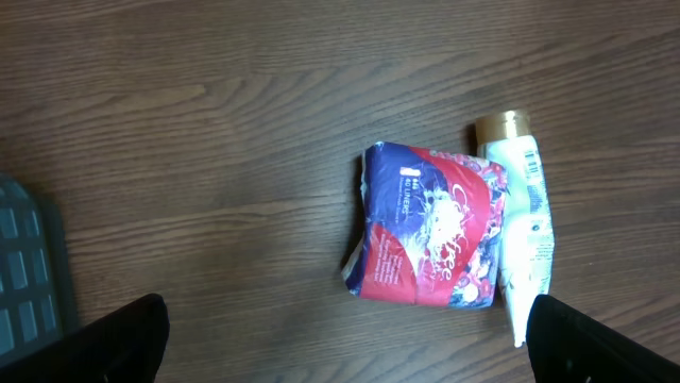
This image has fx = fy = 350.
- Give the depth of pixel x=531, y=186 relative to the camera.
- 12.1 in
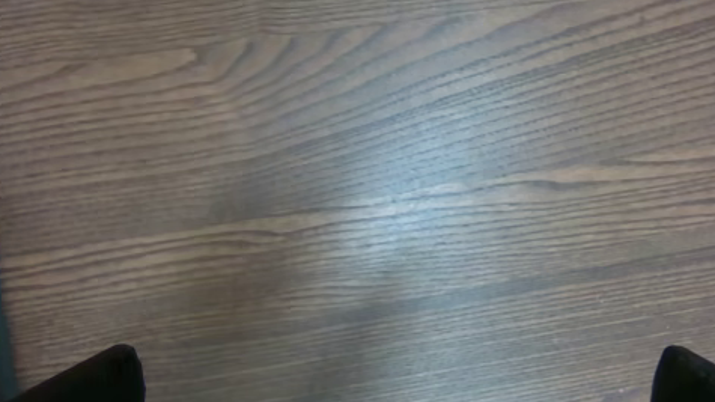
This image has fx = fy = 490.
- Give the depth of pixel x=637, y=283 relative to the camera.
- 13.3 in
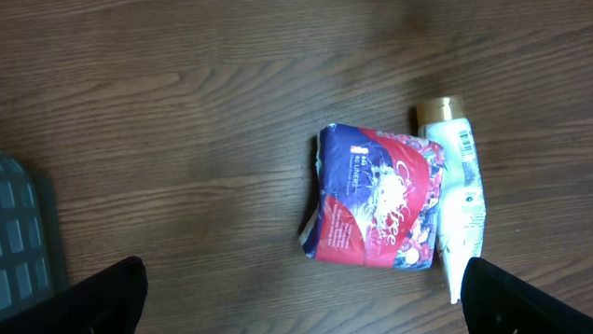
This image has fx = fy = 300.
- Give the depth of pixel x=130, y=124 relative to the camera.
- 13.0 in
